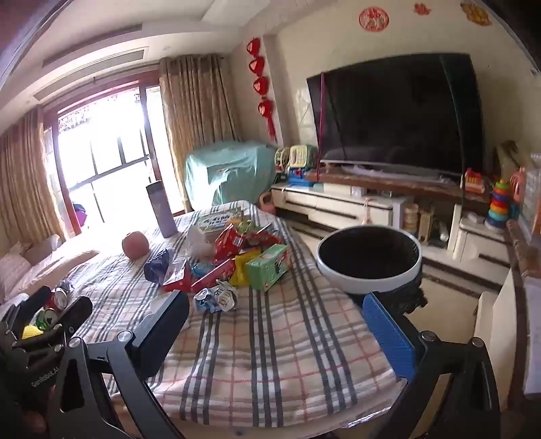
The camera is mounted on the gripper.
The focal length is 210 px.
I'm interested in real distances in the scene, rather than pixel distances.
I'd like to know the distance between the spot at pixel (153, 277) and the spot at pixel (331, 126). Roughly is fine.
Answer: roughly 144 centimeters
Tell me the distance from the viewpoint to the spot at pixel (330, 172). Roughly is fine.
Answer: roughly 143 centimeters
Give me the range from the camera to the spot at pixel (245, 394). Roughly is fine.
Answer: roughly 18 centimeters
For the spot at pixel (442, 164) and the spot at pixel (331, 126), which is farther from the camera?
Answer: the spot at pixel (331, 126)
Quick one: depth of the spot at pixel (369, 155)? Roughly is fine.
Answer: roughly 120 centimeters
